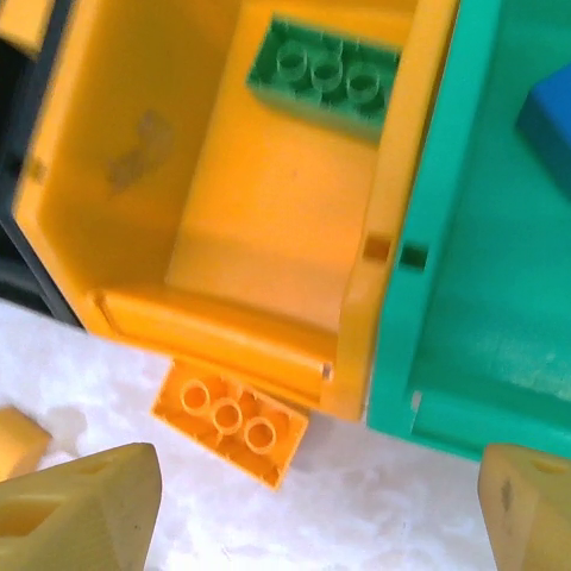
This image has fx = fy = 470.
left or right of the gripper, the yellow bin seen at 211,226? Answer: left
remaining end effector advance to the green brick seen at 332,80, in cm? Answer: 13.9 cm
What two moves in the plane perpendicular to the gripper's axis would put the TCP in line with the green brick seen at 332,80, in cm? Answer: right 0.6 cm, up 6.7 cm
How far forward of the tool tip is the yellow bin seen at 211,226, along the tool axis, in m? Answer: 0.140 m
